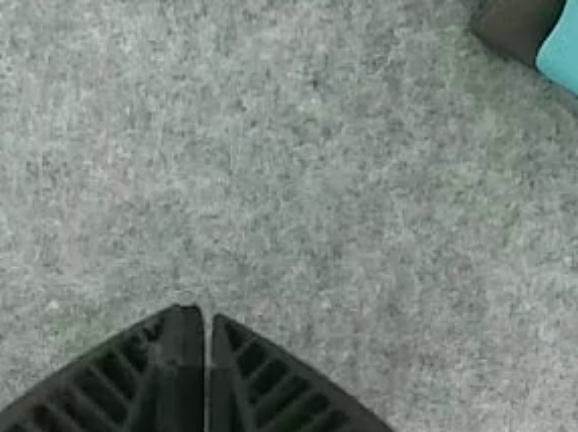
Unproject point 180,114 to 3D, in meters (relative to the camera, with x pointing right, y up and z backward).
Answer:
(-0.027, 0.026, -0.228)

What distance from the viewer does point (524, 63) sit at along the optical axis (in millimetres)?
236

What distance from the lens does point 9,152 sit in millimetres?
225

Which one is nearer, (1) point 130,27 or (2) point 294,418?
(2) point 294,418

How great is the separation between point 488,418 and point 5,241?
0.139 meters

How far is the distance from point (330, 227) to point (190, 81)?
5.3 centimetres

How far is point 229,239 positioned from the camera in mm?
237

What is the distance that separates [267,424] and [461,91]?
0.146 meters

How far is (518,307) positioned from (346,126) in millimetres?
70

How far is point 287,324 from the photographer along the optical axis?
0.800 feet

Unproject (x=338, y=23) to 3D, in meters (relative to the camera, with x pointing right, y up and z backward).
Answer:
(0.012, 0.049, -0.228)

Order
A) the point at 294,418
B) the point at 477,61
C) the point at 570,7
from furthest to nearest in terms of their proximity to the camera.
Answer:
the point at 477,61 > the point at 570,7 > the point at 294,418

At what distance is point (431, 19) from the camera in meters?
0.231

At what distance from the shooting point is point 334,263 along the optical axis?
0.794 feet

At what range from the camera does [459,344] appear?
25.1cm

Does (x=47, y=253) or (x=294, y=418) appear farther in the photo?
(x=47, y=253)

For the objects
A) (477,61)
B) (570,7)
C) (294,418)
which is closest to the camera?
(294,418)

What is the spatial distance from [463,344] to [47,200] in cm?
11.8

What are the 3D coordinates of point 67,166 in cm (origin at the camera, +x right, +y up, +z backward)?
(-5.6, 1.2, -22.7)

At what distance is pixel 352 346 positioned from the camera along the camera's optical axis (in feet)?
0.813

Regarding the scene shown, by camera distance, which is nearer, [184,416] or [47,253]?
[184,416]

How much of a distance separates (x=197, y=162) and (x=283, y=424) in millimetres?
128

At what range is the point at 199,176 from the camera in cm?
23.2
